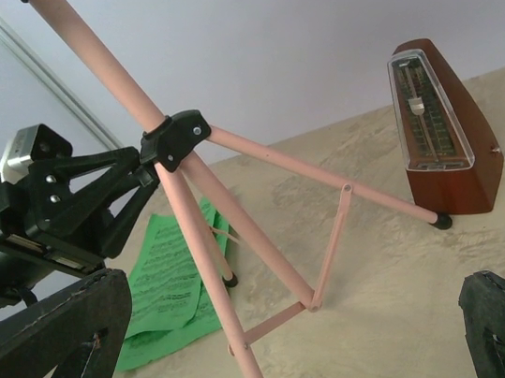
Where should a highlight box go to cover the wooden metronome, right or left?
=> right
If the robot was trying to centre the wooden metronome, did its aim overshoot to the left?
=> yes
